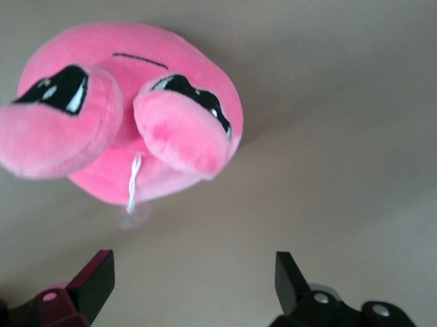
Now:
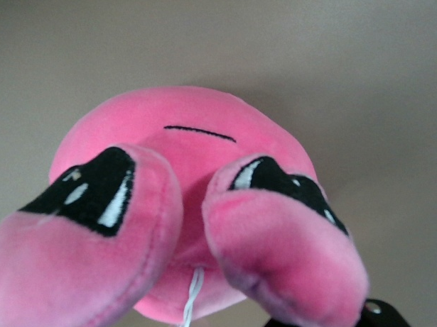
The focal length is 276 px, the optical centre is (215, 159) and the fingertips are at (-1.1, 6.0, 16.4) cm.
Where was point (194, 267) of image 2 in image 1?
[134, 154]
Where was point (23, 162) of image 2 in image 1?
out of view
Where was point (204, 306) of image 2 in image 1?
[145, 187]
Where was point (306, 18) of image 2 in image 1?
out of view
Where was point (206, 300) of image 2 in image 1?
[145, 182]
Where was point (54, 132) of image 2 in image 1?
[19, 55]
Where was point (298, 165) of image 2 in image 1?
[219, 92]
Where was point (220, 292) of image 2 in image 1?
[155, 176]
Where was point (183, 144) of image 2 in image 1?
[126, 67]
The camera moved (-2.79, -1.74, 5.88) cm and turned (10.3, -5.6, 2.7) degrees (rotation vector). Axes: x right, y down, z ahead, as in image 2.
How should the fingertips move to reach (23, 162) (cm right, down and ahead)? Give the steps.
Same point in image 1: out of view, so can't triangulate
Estimated depth ≈ 26.0 cm
Right of the camera ≈ -18.4 cm
Down from the camera ≈ 0.3 cm
From the fingertips = (right, down, depth) - fingertips = (-18.4, 0.3, 26.0) - (-1.1, 6.0, 16.4) = (-17.3, -5.7, 9.6) cm
Is that point where the fingertips would close? no
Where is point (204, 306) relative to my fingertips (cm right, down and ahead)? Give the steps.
Same point in image 1: (145, 187)
Lens distortion: small
Corrected for the turn = (145, 187) rotated by (-10.3, 5.6, -2.7) degrees = (174, 240)
Shift in y = 240 - 306 = -66 px
Pixels from centre = 240 - 159 = 81 px
Depth = (focal length × move down - pixels from centre × move ahead) / shift = (276 × (-1.74) - 81 × 5.88) / (-66) = (-480.24 - 476.28) / (-66) = -956.52 / (-66) = 14.5 cm
Right of the camera = (x - centre x) × depth / focal length = (204 - 215) × 14.5 / 276 = -0.6 cm
Down from the camera = (y - centre y) × depth / focal length = (306 - 159) × 14.5 / 276 = 7.7 cm
From the fingertips = (right, down, depth) - fingertips = (-0.6, 7.7, 14.5) - (-1.1, 6.0, 16.4) = (0.5, 1.7, -1.9) cm
Is that point where the fingertips would close? maybe
